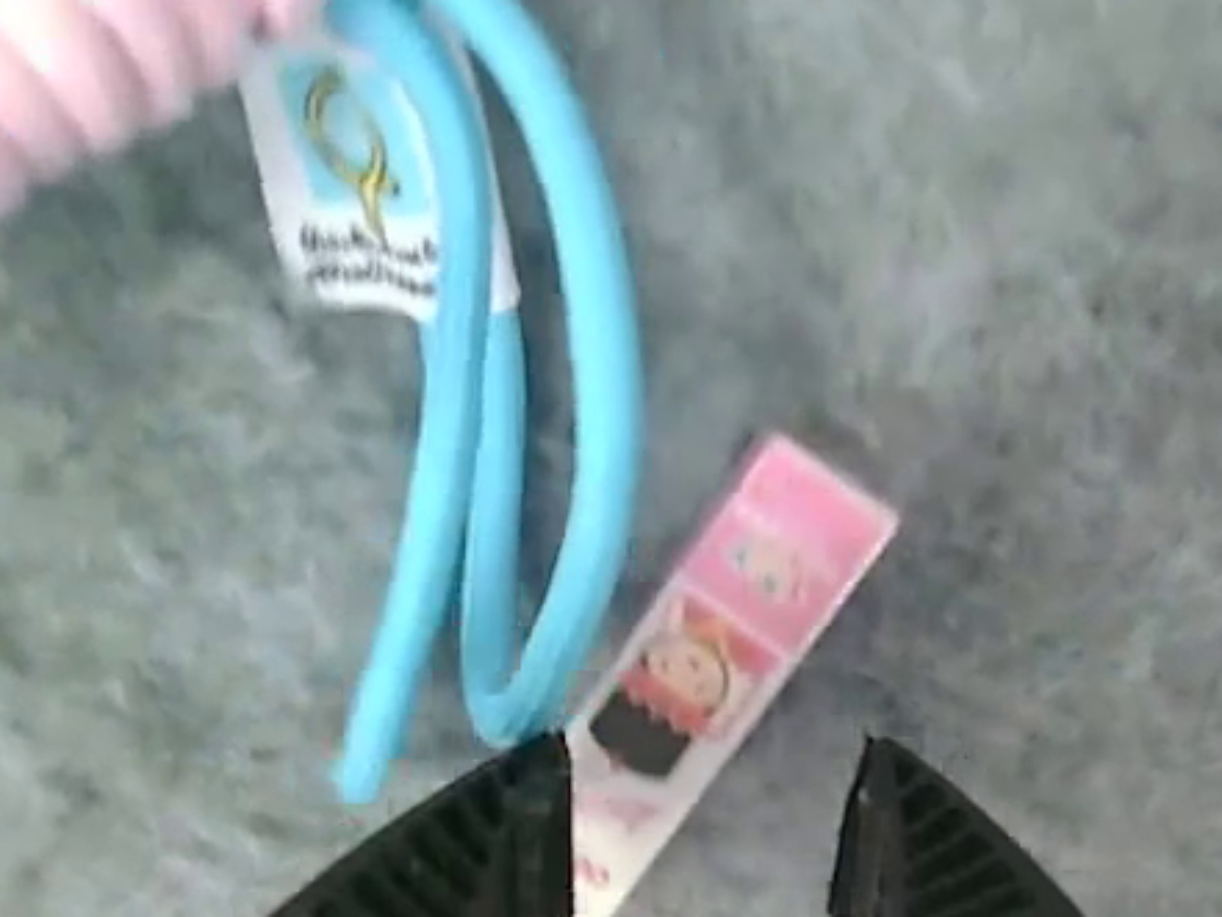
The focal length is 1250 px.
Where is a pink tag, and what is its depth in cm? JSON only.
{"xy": [793, 538], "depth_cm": 12.4}
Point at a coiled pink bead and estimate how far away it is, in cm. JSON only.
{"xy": [73, 34], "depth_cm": 9.7}
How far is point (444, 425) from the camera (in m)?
0.13
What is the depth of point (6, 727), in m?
0.14
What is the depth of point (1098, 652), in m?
0.14
